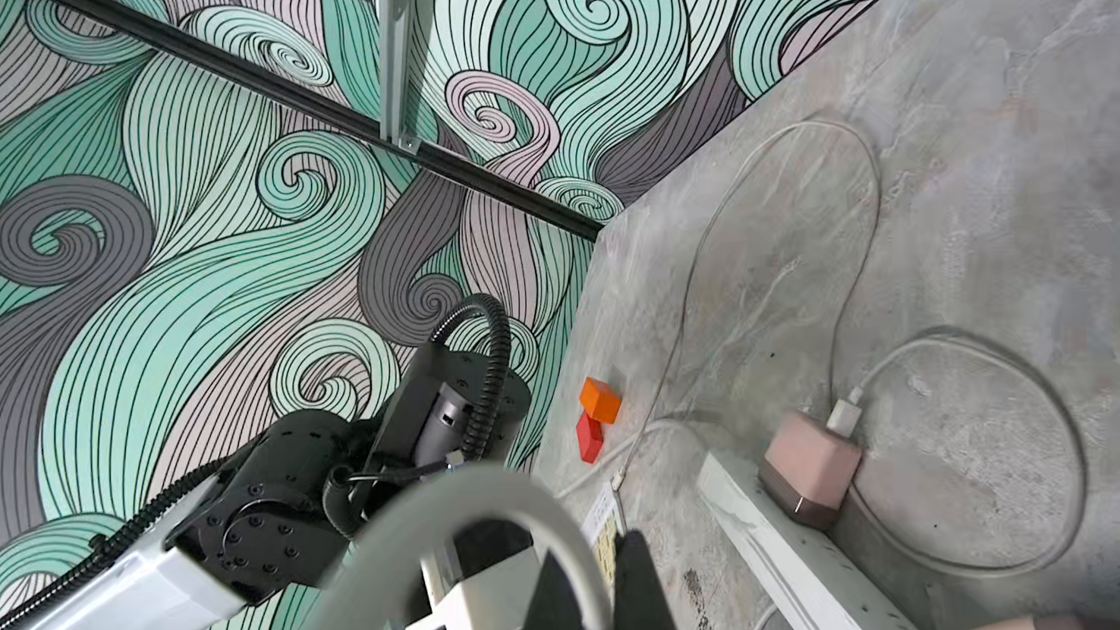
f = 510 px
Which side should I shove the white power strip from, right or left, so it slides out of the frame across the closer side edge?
left
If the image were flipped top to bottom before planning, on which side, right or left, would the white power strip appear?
right
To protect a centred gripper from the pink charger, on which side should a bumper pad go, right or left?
right
